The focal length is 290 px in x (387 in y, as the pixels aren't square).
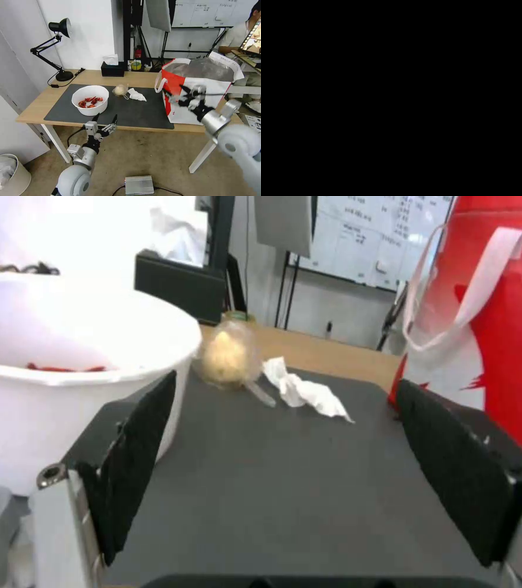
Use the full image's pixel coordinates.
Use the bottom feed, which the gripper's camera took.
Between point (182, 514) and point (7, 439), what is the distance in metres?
0.128

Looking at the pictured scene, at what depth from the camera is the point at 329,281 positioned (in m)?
3.340

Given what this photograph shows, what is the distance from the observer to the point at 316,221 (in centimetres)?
288.1

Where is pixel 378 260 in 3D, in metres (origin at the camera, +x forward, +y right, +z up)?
(3.164, 1.313, 1.089)

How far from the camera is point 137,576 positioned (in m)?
0.197

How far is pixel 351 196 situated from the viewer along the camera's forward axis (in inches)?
112.58

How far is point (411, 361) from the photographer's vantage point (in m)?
0.484

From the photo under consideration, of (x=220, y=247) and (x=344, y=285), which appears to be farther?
(x=344, y=285)

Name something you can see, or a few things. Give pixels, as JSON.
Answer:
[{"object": "bowl", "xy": [68, 370]}]

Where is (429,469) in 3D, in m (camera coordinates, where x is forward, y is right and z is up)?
(0.103, 0.061, -0.021)

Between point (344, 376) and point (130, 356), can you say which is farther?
point (344, 376)

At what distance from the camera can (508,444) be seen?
81 mm

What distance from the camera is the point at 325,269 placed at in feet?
10.022

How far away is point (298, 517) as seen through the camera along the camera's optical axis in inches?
10.80

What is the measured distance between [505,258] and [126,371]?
1.275ft

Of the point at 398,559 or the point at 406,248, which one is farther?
the point at 406,248

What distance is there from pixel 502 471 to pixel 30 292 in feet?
1.351

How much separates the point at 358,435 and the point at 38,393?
15.16 inches
